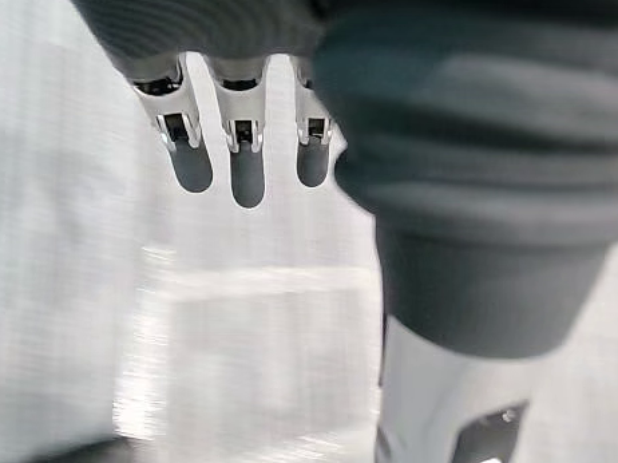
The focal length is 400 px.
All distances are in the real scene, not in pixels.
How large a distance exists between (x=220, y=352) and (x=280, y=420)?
13.2cm

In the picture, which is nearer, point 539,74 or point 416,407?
point 539,74

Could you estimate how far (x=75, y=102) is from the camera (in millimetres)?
504

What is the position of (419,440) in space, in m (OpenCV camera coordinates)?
(0.027, 0.052, 0.100)

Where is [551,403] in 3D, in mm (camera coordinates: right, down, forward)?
(522, 373, 902)

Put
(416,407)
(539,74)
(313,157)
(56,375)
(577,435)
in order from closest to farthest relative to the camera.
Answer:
(539,74)
(416,407)
(313,157)
(56,375)
(577,435)

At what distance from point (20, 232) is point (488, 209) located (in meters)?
0.54

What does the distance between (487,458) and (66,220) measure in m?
0.52

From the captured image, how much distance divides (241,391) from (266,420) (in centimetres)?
5.6

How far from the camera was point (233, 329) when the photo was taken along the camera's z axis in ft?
1.78

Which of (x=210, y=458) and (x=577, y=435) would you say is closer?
(x=210, y=458)

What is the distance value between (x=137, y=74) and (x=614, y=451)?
1342 millimetres

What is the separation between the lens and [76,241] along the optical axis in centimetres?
47.2

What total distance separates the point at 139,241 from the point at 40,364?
181 mm

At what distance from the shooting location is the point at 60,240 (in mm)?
464

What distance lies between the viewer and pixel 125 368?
18.43 inches

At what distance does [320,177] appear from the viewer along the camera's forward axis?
0.16 m

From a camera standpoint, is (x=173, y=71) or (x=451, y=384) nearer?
(x=451, y=384)

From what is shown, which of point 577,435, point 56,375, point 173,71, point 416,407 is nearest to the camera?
point 416,407

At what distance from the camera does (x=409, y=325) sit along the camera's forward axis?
66 millimetres

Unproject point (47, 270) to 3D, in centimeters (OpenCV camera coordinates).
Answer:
(-31.1, 4.6, 45.1)

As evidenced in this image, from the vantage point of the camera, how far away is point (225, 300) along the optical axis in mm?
546

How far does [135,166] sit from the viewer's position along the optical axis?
0.52m
